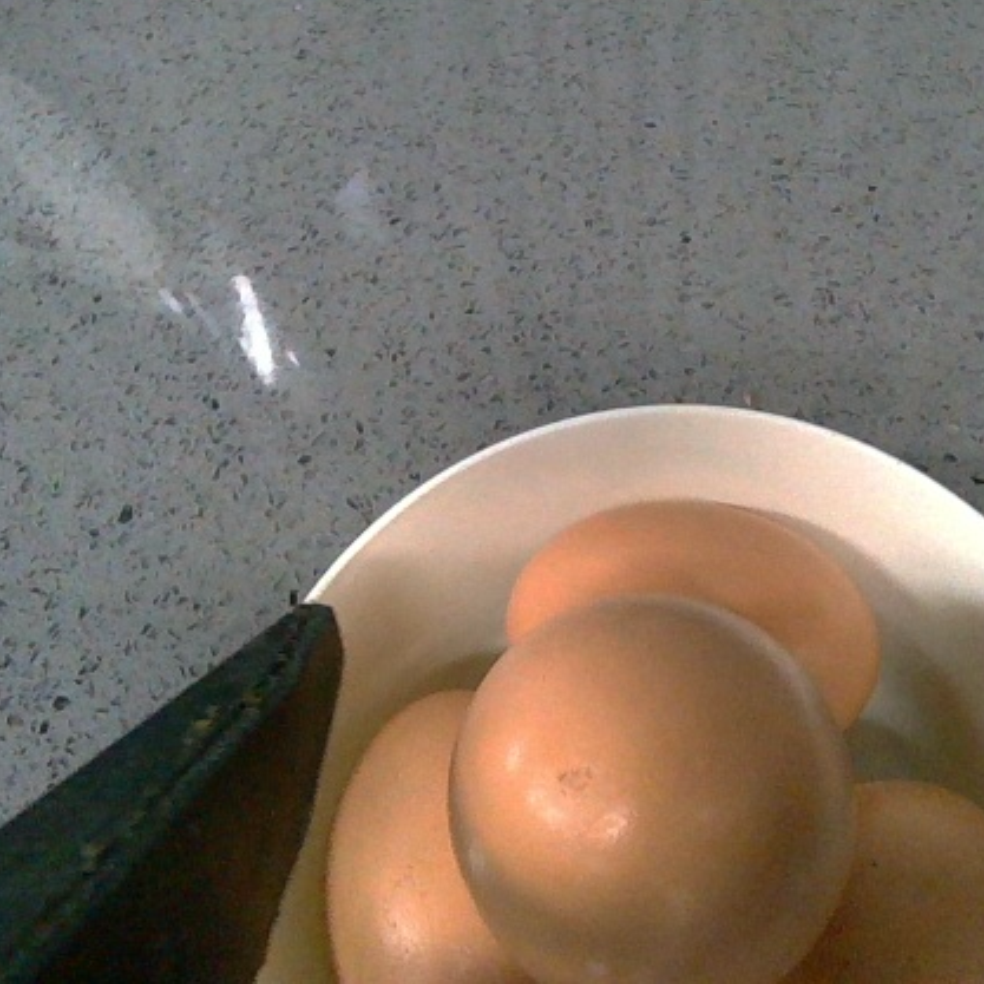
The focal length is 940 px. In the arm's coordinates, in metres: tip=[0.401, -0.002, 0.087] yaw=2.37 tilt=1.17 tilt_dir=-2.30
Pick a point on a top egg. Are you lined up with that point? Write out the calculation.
Top egg: pixel (647, 798)
Where the gripper would land if lowered straight down: (693, 640)
Offset right in the picture ≈ -0.004 m
Offset up in the picture ≈ -0.019 m
Picture right, in the arm's axes = (cos(yaw), sin(yaw)) = (cos(2.37), sin(2.37)) = (-0.717, 0.697)
Picture up, in the arm's axes = (-sin(yaw), cos(yaw)) = (-0.697, -0.717)
Move = offset right × picture right + offset up × picture up = -0.004 × (-0.717, 0.697) + (-0.019) × (-0.697, -0.717) = (0.016, 0.011) m
New position = tip + move = (0.401, -0.002) + (0.016, 0.011) = (0.417, 0.009) m
Distance to move = √(0.016² + 0.011²) = 0.019 m
Lined up (within 0.02 m)? 0.019 < 0.02, so yes
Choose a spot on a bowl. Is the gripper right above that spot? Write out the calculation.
Bowl: pixel (954, 602)
Where the gripper would land if lowered straight down: (693, 640)
Offset right in the picture ≈ 0.038 m
Offset up in the picture ≈ 0.019 m
Picture right, in the arm's axes = (cos(yaw), sin(yaw)) = (cos(2.37), sin(2.37)) = (-0.717, 0.697)
Picture up, in the arm's axes = (-sin(yaw), cos(yaw)) = (-0.697, -0.717)
Move = offset right × picture right + offset up × picture up = 0.038 × (-0.717, 0.697) + 0.019 × (-0.697, -0.717) = (-0.040, 0.013) m
New position = tip + move = (0.401, -0.002) + (-0.040, 0.013) = (0.361, 0.011) m
Distance to move = √((-0.040)² + 0.013²) = 0.042 m
Lined up (within 0.02 m)? 0.042 ≥ 0.02, so no
